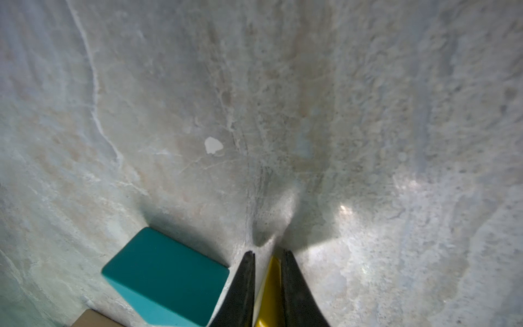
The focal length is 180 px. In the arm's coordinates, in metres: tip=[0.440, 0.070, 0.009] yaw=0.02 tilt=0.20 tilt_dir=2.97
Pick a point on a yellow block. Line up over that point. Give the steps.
Yellow block: at (271, 309)
Spot straight below the gripper: (268, 262)
Gap right in the picture: about 0.006 m
Gap up in the picture: about 0.005 m, after correcting for the viewing angle (in raw pixels, the point is below the landing spot)
Picture right, in the arm's axes = (cos(yaw), sin(yaw)) = (cos(0.02), sin(0.02)) = (1.000, 0.020)
Picture up, in the arm's axes = (-sin(yaw), cos(yaw)) = (-0.020, 1.000)
Move = gap right * picture right + gap up * picture up = 0.006 * (1.000, 0.020) + 0.005 * (-0.020, 1.000) = (0.006, 0.005) m
Goal = tip + move = (0.440, 0.070) + (0.006, 0.005) = (0.446, 0.075) m
Distance to move = sqrt(0.006^2 + 0.005^2) = 0.008 m
Lined up to begin with (within 0.02 m)? 0.008 < 0.02, so yes
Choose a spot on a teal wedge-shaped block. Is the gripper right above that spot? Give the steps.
Teal wedge-shaped block: at (169, 282)
Spot straight below the gripper: (268, 262)
Gap right in the picture: about -0.048 m
Gap up in the picture: about -0.007 m
Picture right, in the arm's axes = (cos(yaw), sin(yaw)) = (cos(0.02), sin(0.02)) = (1.000, 0.020)
Picture up, in the arm's axes = (-sin(yaw), cos(yaw)) = (-0.020, 1.000)
Move = gap right * picture right + gap up * picture up = -0.048 * (1.000, 0.020) + (-0.007) * (-0.020, 1.000) = (-0.048, -0.008) m
Goal = tip + move = (0.440, 0.070) + (-0.048, -0.008) = (0.392, 0.062) m
Distance to move = sqrt((-0.048)^2 + (-0.008)^2) = 0.049 m
Lined up (within 0.02 m)? 0.049 >= 0.02, so no
